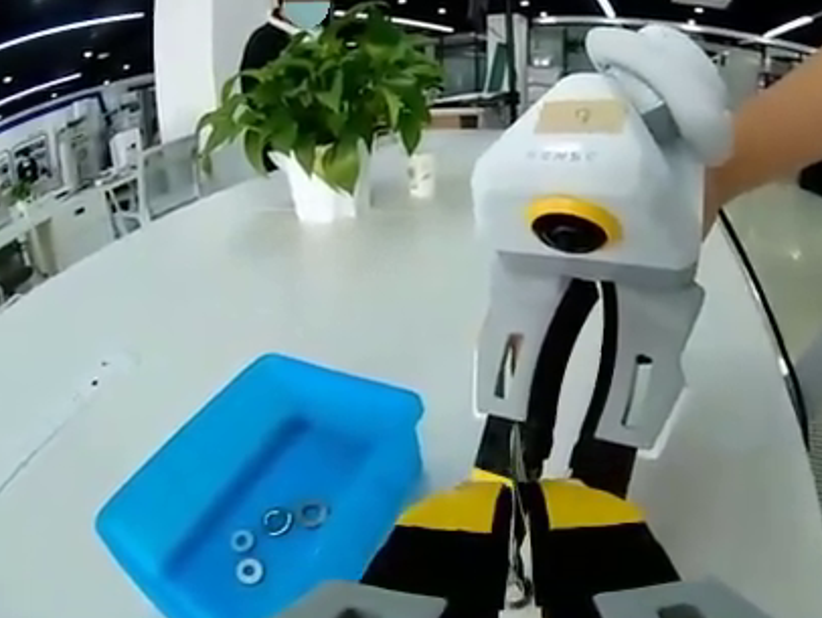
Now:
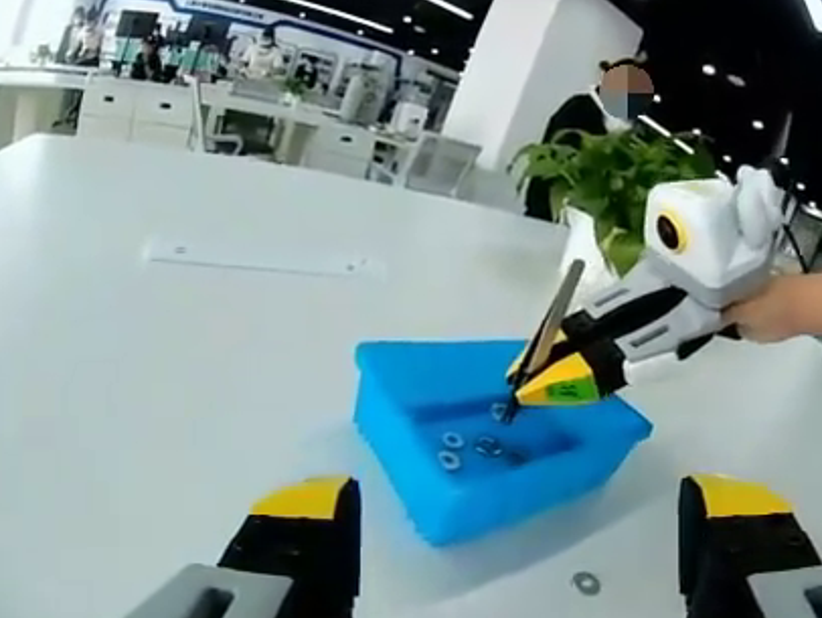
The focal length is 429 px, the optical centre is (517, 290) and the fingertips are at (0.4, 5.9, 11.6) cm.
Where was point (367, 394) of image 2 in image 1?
[135, 560]
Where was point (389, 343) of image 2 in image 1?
[135, 477]
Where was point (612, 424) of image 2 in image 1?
[386, 415]
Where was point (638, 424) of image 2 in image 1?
[407, 401]
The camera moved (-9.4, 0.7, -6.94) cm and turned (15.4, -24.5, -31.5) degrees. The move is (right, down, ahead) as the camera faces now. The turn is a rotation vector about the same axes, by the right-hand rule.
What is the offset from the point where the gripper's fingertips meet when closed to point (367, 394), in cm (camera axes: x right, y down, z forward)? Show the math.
In image 1: (135, 560)
Lens distortion: too large to triangulate
Depth: about 22.5 cm
Right of the camera: about -8.4 cm
Down from the camera: about 5.8 cm
From the fingertips = (right, down, depth) - fingertips = (-8.4, 5.8, 22.5) - (0.4, 5.9, 11.6) = (-8.8, -0.1, 10.9) cm
Would the fingertips close on that exact spot? no
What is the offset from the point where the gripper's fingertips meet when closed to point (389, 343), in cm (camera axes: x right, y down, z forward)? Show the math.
In image 1: (135, 477)
Lens distortion: too large to triangulate
Depth: about 25.6 cm
Right of the camera: about -7.9 cm
Down from the camera: about 3.3 cm
From the fingertips = (right, down, depth) - fingertips = (-7.9, 3.3, 25.6) - (0.4, 5.9, 11.6) = (-8.3, -2.6, 14.0) cm
Would the fingertips close on that exact spot? no
